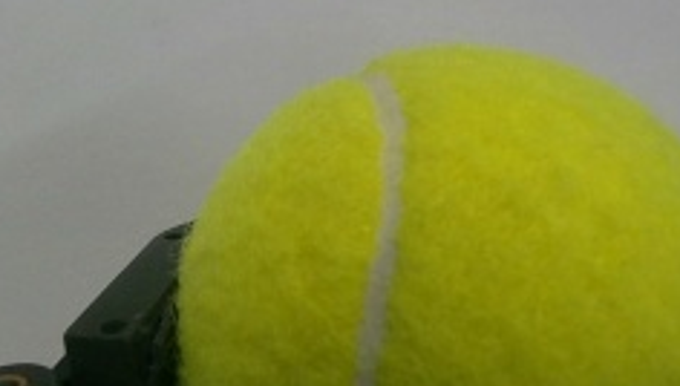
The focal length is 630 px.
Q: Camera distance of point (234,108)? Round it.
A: 15 centimeters.
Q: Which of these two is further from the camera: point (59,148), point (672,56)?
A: Point (672,56).
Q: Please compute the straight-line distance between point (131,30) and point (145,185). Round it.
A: 4 centimeters.
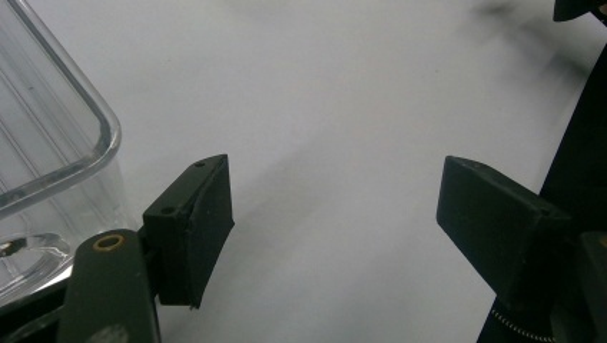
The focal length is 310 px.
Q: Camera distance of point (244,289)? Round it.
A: 13 centimeters.
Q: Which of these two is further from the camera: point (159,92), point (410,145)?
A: Point (410,145).
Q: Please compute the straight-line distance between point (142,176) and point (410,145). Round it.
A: 15 centimeters.
